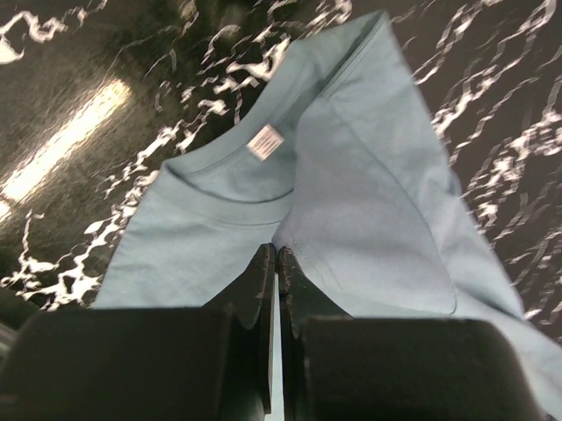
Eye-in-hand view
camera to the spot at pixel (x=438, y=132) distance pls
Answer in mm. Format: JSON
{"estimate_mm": 357}

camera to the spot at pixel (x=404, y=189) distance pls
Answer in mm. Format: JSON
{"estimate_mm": 351}

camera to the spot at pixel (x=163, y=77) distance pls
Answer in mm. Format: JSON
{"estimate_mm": 270}

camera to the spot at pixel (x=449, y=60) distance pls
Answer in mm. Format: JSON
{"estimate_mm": 340}

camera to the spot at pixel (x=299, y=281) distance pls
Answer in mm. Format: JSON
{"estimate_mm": 105}

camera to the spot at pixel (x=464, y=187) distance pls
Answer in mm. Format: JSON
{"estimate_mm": 385}

